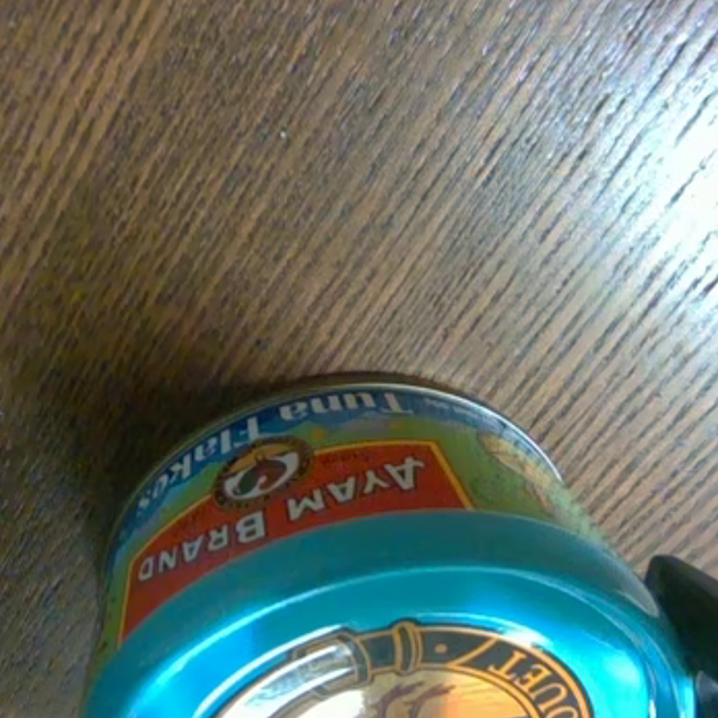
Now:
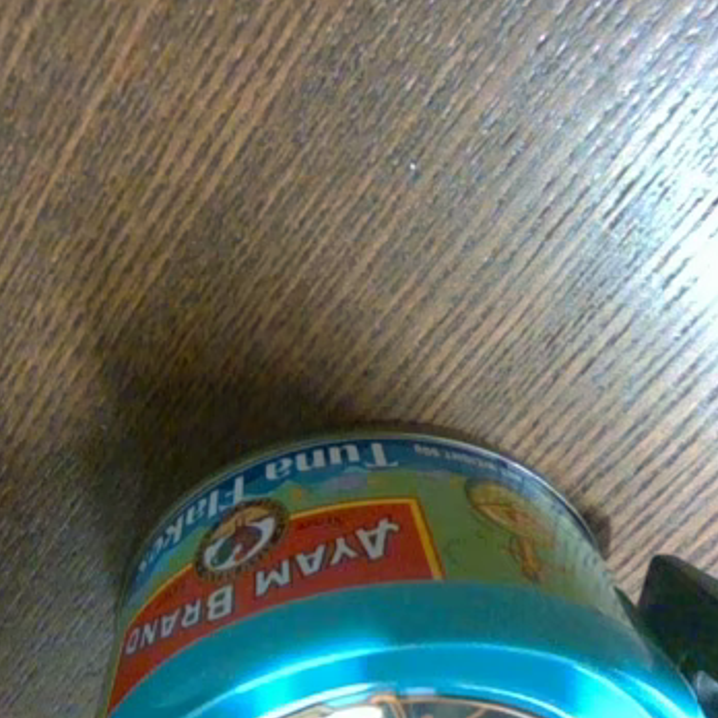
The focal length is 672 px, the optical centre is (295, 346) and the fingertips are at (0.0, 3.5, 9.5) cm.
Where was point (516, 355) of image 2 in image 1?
[405, 317]
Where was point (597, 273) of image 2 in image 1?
[475, 231]
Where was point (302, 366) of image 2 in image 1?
[193, 339]
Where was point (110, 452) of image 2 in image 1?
[11, 437]
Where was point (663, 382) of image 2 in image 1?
[549, 335]
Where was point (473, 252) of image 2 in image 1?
[351, 217]
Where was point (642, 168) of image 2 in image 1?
[508, 125]
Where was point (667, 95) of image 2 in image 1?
[524, 54]
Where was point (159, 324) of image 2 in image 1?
[46, 306]
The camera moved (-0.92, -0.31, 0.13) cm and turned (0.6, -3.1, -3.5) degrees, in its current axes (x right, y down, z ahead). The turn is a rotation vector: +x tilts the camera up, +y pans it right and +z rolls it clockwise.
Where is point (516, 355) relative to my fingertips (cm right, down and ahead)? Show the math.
In image 1: (405, 317)
Lens distortion: small
Corrected for the turn = (405, 317) rotated by (-0.6, 3.1, 3.5) degrees = (444, 332)
Parallax in x = 444 − 516 = -72 px
Pixels from centre = 444 − 295 = 149 px
Depth = (focal length × move right − pixels from centre × move ahead) ÷ parallax = (672 × (-0.92) − 149 × 0.13) ÷ (-72) = (-618.24 − 19.37) ÷ (-72) = -637.61 ÷ (-72) = 8.9 cm
Right of the camera = (x − centre x) × depth ÷ focal length = (516 − 295) × 8.9 ÷ 672 = 2.9 cm
Down from the camera = (y − centre y) × depth ÷ focal length = (355 − 346) × 8.9 ÷ 672 = 0.1 cm
Offset = (right, down, depth) − fingertips = (2.9, 0.1, 8.9) − (0.0, 3.5, 9.5) = (2.9, -3.4, -0.6) cm
Would the fingertips close on that exact spot? no
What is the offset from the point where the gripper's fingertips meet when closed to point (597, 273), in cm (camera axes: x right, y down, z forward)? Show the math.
In image 1: (475, 231)
Lens distortion: small
Corrected for the turn = (475, 231) rotated by (-0.6, 3.1, 3.5) degrees = (521, 249)
Parallax in x = 521 − 597 = -76 px
Pixels from centre = 521 − 295 = 226 px
Depth = (focal length × move right − pixels from centre × move ahead) ÷ parallax = (672 × (-0.92) − 226 × 0.13) ÷ (-76) = (-618.24 − 29.38) ÷ (-76) = -647.62 ÷ (-76) = 8.5 cm
Right of the camera = (x − centre x) × depth ÷ focal length = (597 − 295) × 8.5 ÷ 672 = 3.8 cm
Down from the camera = (y − centre y) × depth ÷ focal length = (273 − 346) × 8.5 ÷ 672 = -0.9 cm
Offset = (right, down, depth) − fingertips = (3.8, -0.9, 8.5) − (0.0, 3.5, 9.5) = (3.8, -4.4, -1.0) cm
Would the fingertips close on that exact spot? no
